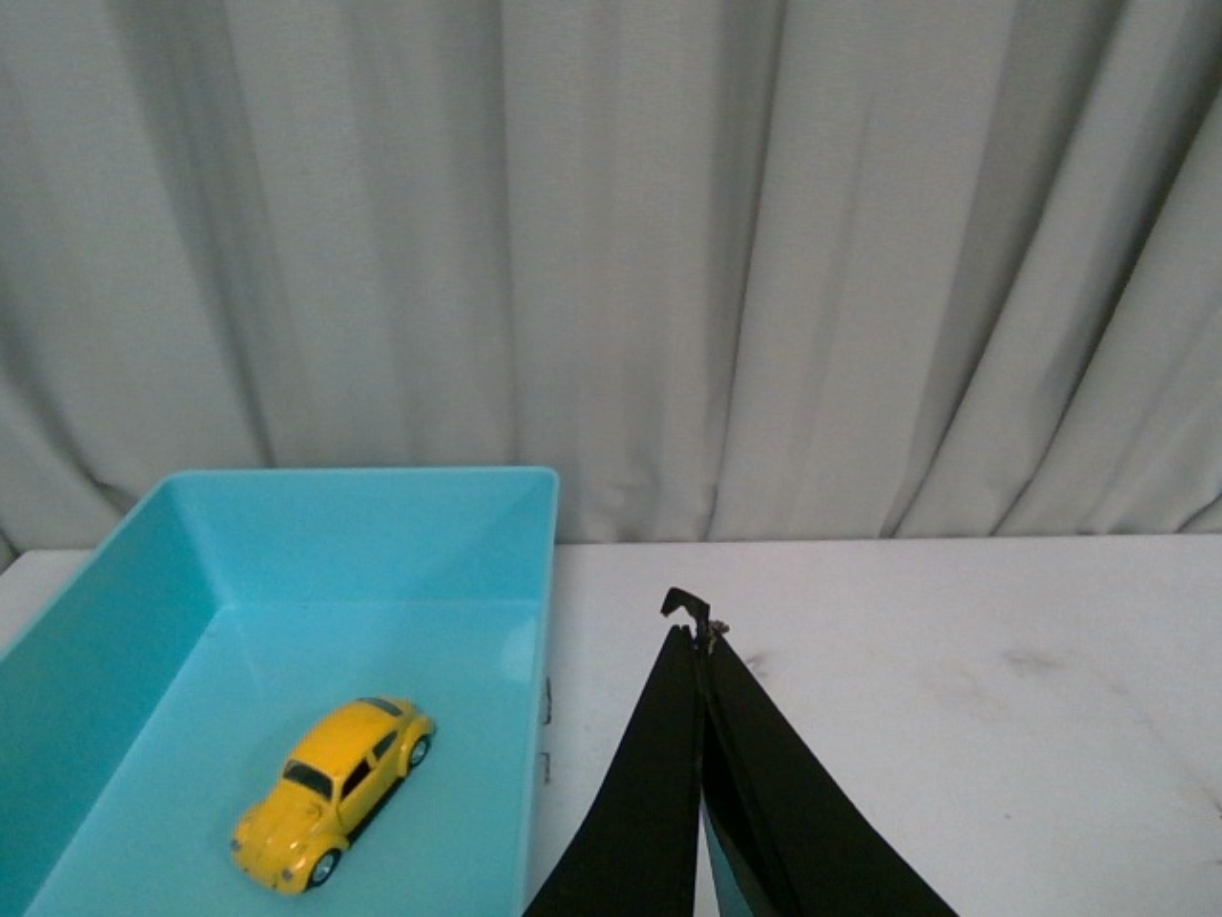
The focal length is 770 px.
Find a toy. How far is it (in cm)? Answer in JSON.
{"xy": [291, 841], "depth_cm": 32.5}
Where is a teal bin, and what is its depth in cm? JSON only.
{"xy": [256, 600], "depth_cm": 50.1}
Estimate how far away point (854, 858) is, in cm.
6.3
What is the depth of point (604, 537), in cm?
55.5
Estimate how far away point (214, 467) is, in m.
0.491
